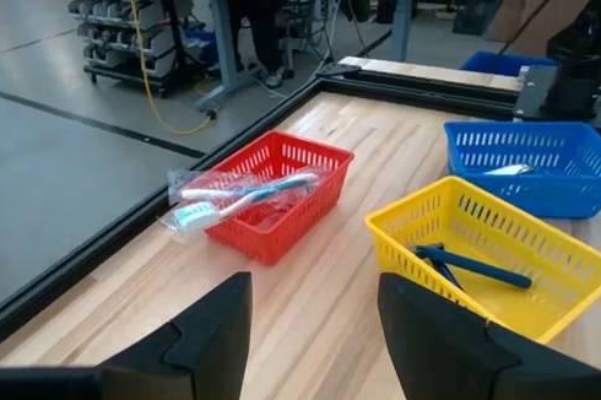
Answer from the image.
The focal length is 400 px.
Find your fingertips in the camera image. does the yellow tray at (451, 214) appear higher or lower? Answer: higher
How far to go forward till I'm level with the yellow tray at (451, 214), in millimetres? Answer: 263
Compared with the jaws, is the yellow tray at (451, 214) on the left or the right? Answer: right
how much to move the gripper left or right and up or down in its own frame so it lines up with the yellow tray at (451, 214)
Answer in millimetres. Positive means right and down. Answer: 152, 64
